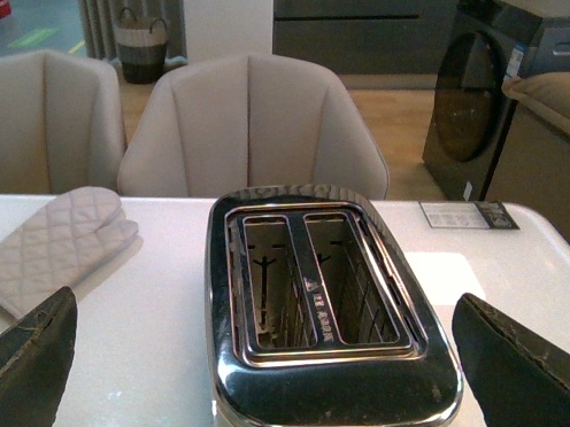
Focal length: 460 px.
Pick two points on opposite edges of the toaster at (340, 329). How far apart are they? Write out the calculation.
True size ~ 15.3 cm
Edges: (206, 329), (441, 329)
Size in the image = 441 - 206 = 235 px
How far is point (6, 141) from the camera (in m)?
0.989
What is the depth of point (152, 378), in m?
0.492
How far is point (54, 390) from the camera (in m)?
0.088
